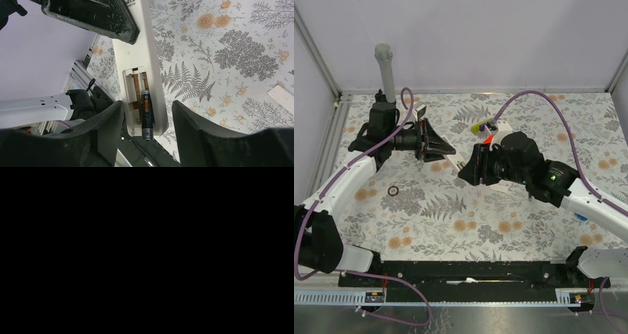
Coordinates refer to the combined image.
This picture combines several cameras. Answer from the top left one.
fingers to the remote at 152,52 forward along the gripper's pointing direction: 2 cm
